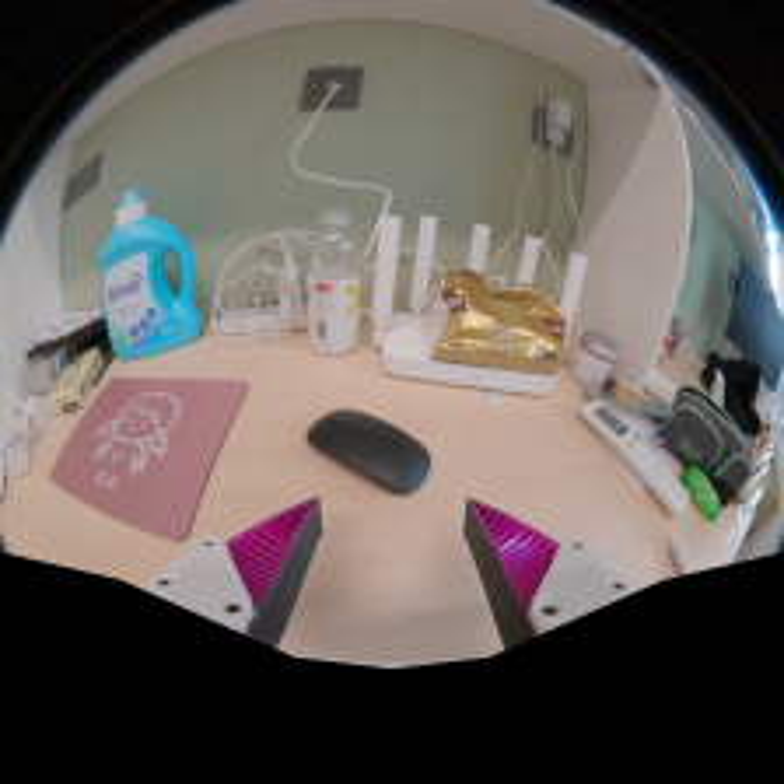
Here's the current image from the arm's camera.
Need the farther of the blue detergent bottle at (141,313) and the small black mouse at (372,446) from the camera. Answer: blue detergent bottle
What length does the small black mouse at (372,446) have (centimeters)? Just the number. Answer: 9.9
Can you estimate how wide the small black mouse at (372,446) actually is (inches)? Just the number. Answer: 1.7
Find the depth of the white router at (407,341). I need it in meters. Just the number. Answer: 0.374
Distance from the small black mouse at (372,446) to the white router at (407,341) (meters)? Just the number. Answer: 0.172
